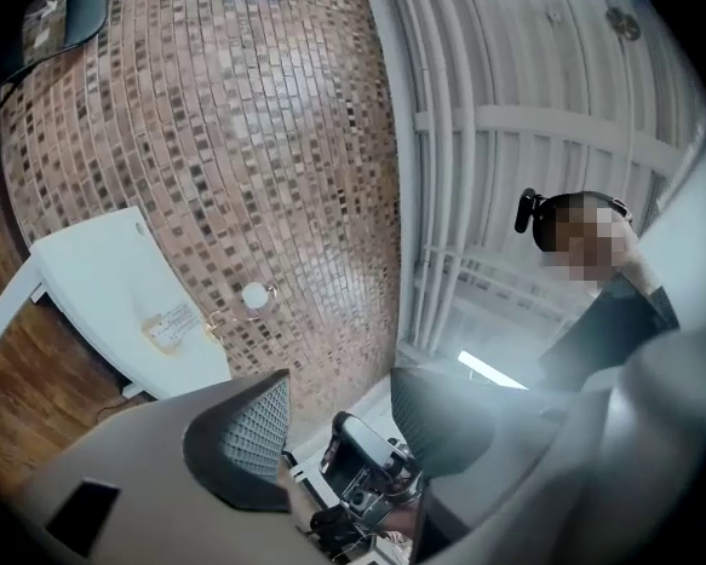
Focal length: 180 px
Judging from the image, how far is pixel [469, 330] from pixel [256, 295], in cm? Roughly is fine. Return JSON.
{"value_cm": 264}
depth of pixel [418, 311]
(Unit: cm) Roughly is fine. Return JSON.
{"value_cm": 218}
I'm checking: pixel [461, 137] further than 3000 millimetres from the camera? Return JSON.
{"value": false}
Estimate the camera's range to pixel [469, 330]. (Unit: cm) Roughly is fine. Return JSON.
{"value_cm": 231}
